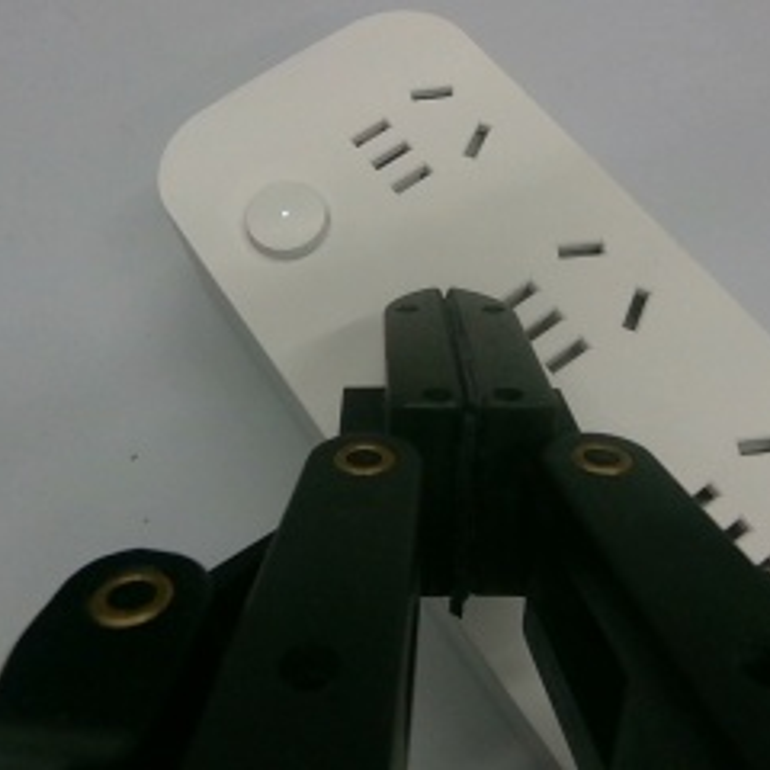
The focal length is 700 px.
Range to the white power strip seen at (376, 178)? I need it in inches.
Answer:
4.9
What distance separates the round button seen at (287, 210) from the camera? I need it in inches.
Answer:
4.8
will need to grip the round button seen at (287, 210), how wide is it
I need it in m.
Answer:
0.014
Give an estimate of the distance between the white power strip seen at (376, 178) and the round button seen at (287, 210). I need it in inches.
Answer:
0.7
